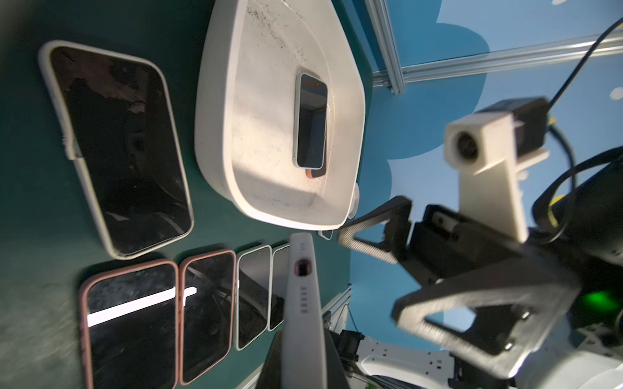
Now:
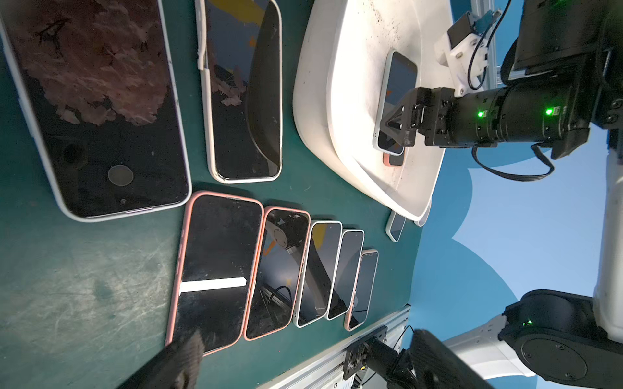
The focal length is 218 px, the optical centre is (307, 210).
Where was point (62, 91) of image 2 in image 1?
out of view
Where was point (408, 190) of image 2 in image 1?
[331, 196]
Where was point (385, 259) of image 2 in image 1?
[322, 255]
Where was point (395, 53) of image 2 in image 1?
[304, 75]
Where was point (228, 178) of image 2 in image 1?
[130, 253]
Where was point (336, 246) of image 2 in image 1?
[268, 266]
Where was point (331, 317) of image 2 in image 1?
[273, 327]
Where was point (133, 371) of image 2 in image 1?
out of view
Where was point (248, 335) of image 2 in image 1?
[185, 380]
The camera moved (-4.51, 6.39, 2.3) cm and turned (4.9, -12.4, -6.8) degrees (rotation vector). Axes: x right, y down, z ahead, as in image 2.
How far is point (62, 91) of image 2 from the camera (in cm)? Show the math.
Same point in image 1: out of view, so can't triangulate
Estimated depth: about 12.3 cm
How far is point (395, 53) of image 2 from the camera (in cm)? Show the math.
Same point in image 1: (304, 75)
Lens distortion: small, but non-square pixels can throw off triangulation
Estimated depth: about 35.5 cm
